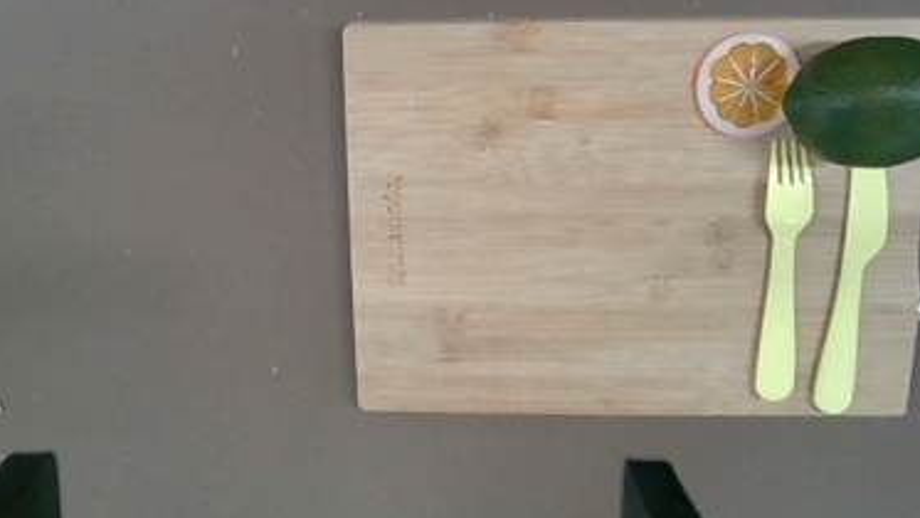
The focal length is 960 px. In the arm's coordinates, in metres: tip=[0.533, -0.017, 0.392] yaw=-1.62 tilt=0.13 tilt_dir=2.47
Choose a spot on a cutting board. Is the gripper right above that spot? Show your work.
Cutting board: at (607, 218)
Spot straight below the gripper: (439, 89)
Gap right in the image ≈ 0.096 m
Gap up in the image ≈ -0.076 m
Image right, in the arm's axes = (cos(yaw), sin(yaw)) = (cos(-1.62), sin(-1.62)) = (-0.049, -0.999)
Image up, in the arm's axes = (-sin(yaw), cos(yaw)) = (0.999, -0.049)
Move = gap right × image right + gap up × image up = 0.096 × (-0.049, -0.999) + (-0.076) × (0.999, -0.049) = (-0.081, -0.092) m
Target = tip + move = (0.533, -0.017) + (-0.081, -0.092) = (0.452, -0.109) m
Distance to move = √((-0.081)² + (-0.092)²) = 0.123 m
Lined up (within 0.02 m)? 0.123 ≥ 0.02, so no
